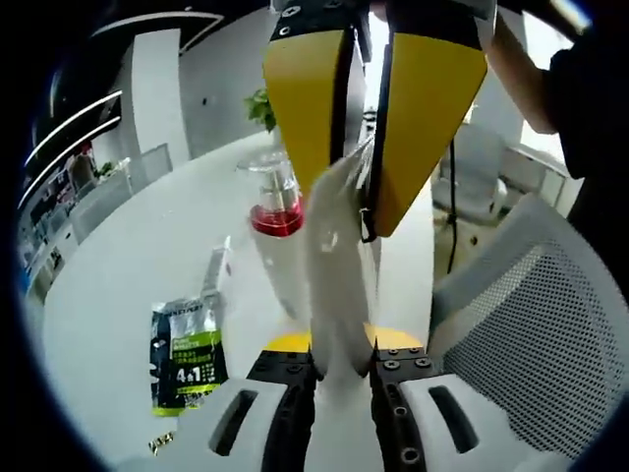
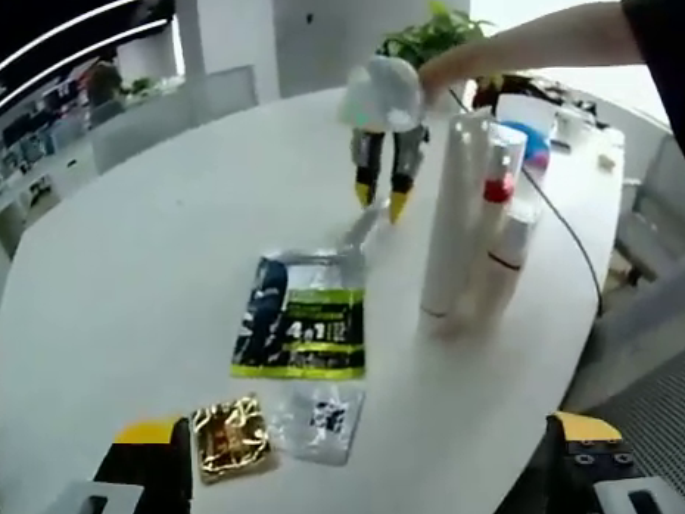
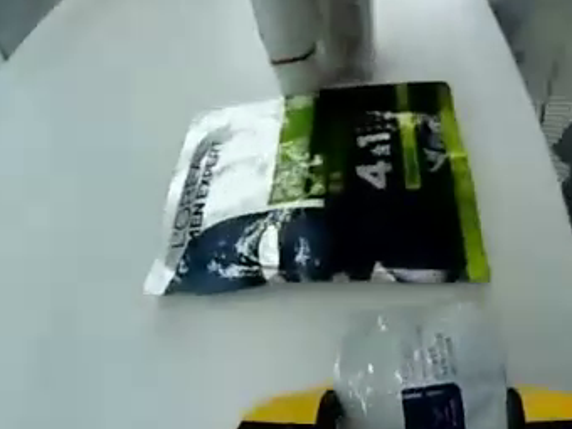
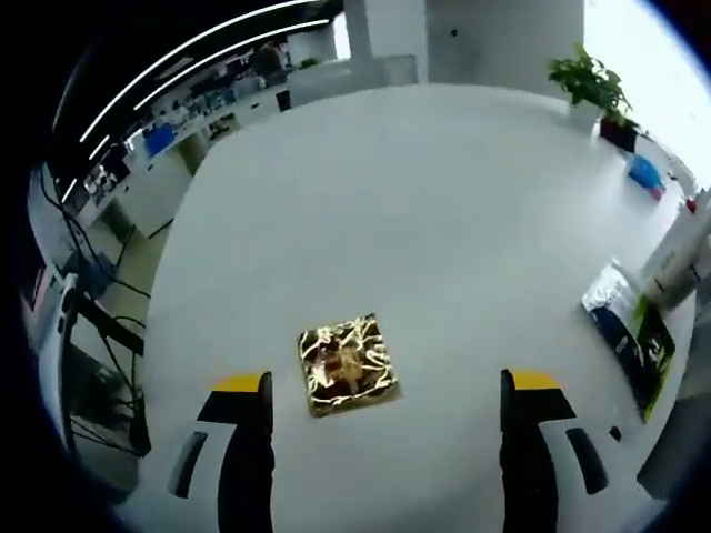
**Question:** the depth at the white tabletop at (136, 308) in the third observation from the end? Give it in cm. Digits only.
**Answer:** 30.8

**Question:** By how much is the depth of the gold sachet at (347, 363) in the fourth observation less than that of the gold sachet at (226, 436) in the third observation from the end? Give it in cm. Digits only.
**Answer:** 4.5

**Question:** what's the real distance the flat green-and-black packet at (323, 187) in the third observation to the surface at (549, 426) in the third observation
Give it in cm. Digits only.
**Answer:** 13.3

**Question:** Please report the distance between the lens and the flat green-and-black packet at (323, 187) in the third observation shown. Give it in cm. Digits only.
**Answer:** 16.6

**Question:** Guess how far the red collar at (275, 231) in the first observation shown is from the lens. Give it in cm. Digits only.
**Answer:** 12.8

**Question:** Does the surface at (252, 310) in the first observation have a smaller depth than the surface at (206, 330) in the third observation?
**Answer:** no

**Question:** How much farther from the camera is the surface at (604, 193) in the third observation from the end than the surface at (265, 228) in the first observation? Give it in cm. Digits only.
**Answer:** 34.1

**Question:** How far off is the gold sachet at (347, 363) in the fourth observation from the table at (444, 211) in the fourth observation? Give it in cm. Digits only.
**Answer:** 17.7

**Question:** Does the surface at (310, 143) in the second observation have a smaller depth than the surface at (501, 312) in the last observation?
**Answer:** no

